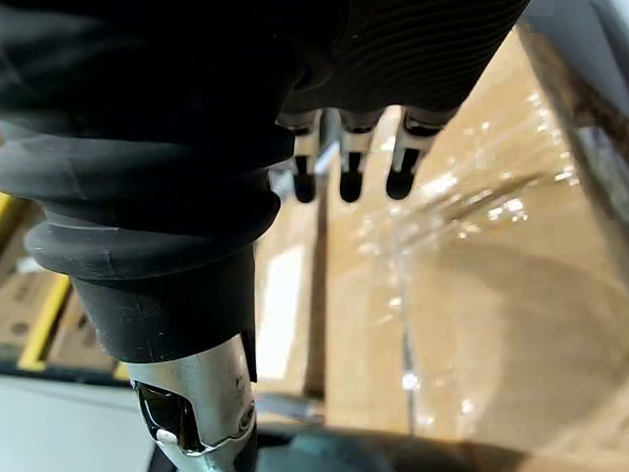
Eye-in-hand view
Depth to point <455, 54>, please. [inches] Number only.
3.1
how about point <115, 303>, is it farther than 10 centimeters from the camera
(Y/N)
N
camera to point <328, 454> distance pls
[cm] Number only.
15.5
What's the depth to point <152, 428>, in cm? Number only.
7.9
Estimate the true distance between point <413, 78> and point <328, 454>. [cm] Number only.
16.6
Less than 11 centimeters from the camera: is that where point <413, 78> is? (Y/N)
Y
